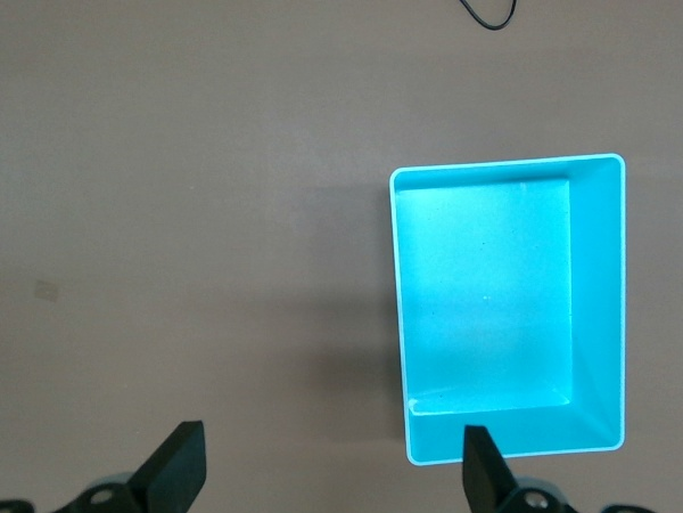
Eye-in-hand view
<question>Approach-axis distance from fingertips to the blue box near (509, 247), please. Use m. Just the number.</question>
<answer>0.393</answer>
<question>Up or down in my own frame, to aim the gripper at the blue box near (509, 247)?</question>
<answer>up</answer>
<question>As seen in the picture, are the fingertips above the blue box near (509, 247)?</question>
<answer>no</answer>
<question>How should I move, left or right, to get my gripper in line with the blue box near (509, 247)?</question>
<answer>right</answer>
